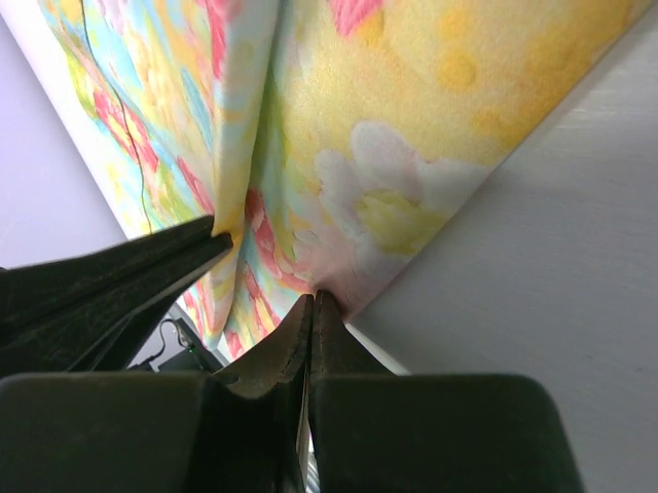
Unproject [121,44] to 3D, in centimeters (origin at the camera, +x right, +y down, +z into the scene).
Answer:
(-8.4, -8.2, 16.4)

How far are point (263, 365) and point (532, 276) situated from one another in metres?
0.055

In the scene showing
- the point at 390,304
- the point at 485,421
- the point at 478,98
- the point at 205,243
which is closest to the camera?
the point at 485,421

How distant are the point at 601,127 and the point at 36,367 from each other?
12.9cm

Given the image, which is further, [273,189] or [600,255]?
[273,189]

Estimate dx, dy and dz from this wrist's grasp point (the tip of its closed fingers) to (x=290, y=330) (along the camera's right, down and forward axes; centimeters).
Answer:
(-0.5, 0.2, -4.4)

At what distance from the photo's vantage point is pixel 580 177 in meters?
0.062

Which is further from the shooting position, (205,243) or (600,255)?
(205,243)

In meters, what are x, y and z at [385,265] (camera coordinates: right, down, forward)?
(0.014, 0.004, 0.103)

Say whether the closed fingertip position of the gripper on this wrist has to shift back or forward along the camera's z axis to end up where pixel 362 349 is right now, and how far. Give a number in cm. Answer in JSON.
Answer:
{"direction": "back", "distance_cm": 5.8}

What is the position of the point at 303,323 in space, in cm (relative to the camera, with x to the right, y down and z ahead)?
(-0.7, 2.0, 11.1)

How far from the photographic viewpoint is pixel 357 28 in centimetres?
7.4

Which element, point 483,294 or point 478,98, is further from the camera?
point 483,294

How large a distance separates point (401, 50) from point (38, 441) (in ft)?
0.234

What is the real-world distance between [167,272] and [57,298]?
3.2cm

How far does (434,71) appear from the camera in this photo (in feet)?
0.220

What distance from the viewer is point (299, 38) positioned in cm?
8.6

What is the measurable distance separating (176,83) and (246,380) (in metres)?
0.109

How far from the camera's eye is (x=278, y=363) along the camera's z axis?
3.28 inches

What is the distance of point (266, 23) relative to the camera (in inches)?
3.37

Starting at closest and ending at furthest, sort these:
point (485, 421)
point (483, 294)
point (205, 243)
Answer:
1. point (485, 421)
2. point (483, 294)
3. point (205, 243)

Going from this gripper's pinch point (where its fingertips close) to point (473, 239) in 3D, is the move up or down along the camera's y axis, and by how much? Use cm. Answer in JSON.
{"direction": "up", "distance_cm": 2.1}

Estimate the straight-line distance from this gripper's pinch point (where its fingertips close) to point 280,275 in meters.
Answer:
0.018

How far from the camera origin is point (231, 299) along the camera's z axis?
21.0 cm

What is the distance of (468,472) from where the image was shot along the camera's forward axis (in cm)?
2.9

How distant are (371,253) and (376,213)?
0.044ft

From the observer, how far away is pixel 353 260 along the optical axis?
11.3cm
